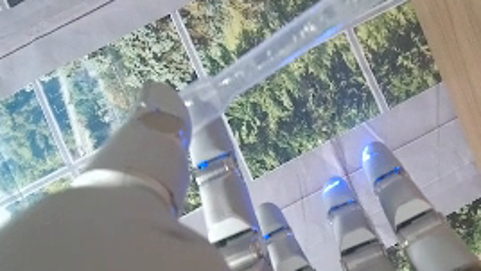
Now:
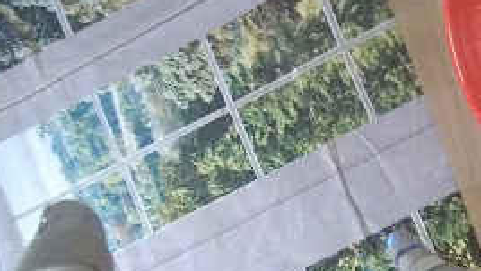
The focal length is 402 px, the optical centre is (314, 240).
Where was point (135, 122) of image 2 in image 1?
[89, 116]
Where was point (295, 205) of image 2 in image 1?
[292, 215]
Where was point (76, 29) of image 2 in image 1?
[13, 2]
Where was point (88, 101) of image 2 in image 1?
[29, 90]
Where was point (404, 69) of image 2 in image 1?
[419, 51]
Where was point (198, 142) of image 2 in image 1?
hidden
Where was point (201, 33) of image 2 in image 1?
[173, 7]
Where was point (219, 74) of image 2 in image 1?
[196, 57]
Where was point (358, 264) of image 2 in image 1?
out of view
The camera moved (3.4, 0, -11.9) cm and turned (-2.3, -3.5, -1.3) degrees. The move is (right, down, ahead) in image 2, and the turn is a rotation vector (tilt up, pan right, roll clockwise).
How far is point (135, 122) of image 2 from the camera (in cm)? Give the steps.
Same point in image 1: (89, 116)
Lens distortion: small, but non-square pixels can throw off triangulation
Depth by eye ≈ 64.5 cm
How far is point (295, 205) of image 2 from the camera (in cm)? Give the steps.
Same point in image 1: (292, 215)
Lens distortion: small
Corrected for the turn = (292, 215) rotated by (2.3, 3.5, 1.3) degrees = (317, 199)
Shift in x = 317 - 295 = 22 px
Pixels from centre = 317 - 314 = 3 px
Depth = (focal length * move right - pixels from centre * move ahead) / shift = (402 * 3.4 - 3 * (-11.9)) / 22 = (1366.8 - (-35.7)) / 22 = 1402.5 / 22 = 63.8 cm
